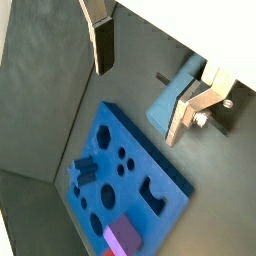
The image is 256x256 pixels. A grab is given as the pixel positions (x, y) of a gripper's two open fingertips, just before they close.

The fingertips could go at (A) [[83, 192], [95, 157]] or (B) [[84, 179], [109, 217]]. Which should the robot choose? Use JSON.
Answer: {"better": "A", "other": "finger_hits_object"}

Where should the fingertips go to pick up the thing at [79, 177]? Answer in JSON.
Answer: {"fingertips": [[82, 152], [87, 190]]}

